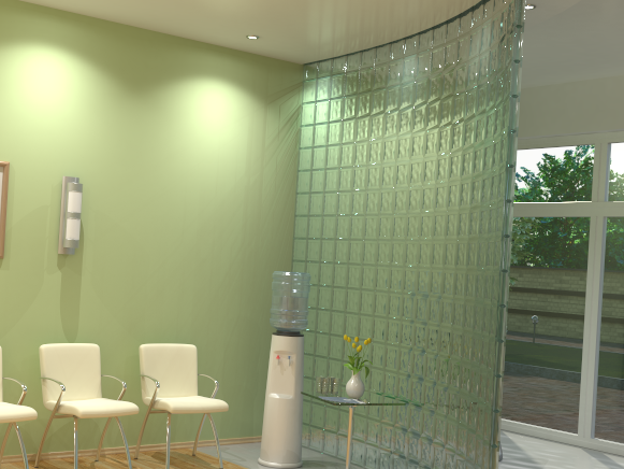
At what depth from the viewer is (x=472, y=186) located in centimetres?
626

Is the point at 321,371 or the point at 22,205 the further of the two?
the point at 321,371

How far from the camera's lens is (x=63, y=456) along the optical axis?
279 inches

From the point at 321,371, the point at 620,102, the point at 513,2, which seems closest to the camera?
the point at 513,2

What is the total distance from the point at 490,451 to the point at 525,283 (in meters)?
4.57

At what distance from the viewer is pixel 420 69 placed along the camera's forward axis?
23.5 ft

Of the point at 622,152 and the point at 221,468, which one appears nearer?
the point at 221,468

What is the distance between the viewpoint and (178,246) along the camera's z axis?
774cm

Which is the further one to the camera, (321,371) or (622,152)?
(622,152)

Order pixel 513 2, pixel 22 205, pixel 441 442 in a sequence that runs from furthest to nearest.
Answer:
1. pixel 22 205
2. pixel 441 442
3. pixel 513 2

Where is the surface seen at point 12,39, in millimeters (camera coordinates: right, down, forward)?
(-2161, -1405, 6831)

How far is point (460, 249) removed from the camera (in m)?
6.40

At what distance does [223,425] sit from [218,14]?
3.40m

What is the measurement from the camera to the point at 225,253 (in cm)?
803

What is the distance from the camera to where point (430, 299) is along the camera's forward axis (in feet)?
22.3

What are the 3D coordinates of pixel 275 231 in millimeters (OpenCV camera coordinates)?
(-323, -22, 8377)

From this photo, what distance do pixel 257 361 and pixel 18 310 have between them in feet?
7.34

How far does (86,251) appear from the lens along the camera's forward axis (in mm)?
7218

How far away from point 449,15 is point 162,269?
117 inches

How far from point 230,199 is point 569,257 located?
3.52 metres

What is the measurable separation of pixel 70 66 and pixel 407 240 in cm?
285

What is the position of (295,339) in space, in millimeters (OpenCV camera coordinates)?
(-126, 811, 7352)

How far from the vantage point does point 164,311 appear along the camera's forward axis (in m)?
7.66
